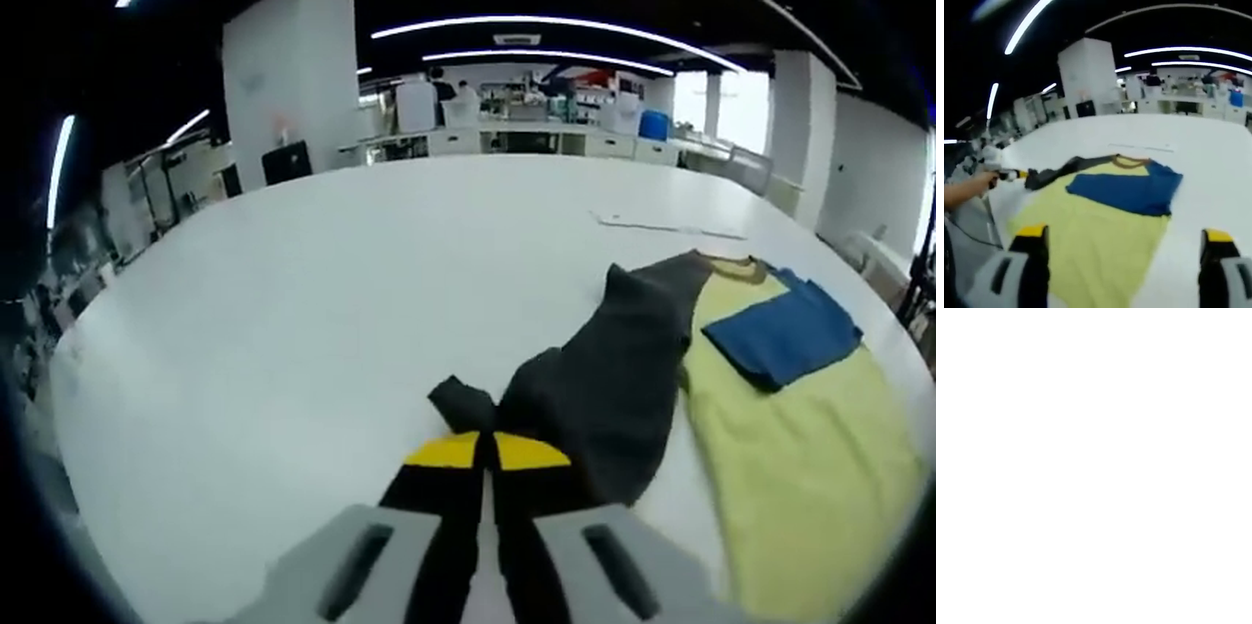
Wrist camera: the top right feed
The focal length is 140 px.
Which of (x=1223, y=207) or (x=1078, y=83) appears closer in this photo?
(x=1223, y=207)

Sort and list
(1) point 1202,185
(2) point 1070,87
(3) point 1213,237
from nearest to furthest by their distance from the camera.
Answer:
(3) point 1213,237 < (1) point 1202,185 < (2) point 1070,87

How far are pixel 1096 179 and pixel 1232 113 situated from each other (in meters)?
2.328

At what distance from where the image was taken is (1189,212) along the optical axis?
8.12 inches

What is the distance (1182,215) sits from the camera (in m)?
0.206

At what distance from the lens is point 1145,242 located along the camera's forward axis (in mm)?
186

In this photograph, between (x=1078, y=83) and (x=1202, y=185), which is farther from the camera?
(x=1078, y=83)

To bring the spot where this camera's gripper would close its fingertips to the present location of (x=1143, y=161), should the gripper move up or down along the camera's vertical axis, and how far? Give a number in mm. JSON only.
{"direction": "up", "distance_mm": 43}

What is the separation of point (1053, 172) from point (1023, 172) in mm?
124

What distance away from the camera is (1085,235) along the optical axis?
0.767 feet

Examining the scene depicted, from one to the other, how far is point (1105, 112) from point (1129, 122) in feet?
7.090

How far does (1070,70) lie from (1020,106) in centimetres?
346.1

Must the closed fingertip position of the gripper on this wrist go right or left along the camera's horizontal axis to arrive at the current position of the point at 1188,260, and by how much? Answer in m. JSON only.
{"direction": "right", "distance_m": 0.101}

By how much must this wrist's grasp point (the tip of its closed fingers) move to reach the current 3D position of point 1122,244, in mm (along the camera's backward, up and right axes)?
(-77, -93, 4)

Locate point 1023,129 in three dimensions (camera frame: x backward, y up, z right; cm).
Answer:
(-510.1, 109.9, -324.2)

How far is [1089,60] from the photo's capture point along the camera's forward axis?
2.393 meters

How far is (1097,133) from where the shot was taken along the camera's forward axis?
83.3 centimetres

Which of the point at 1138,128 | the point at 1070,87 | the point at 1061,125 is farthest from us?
the point at 1070,87

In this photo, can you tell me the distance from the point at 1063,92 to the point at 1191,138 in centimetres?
324.9

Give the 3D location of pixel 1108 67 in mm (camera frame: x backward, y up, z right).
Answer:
(-2826, 2130, 160)

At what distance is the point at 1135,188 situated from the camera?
314 millimetres

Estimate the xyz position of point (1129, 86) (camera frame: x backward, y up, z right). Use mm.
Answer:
(-2265, 1275, 542)

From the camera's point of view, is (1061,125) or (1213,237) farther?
(1061,125)

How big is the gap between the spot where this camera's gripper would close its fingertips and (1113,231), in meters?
0.135

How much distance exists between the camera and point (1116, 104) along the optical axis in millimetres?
2999

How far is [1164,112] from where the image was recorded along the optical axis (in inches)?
90.98

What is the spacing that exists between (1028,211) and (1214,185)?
0.517 m
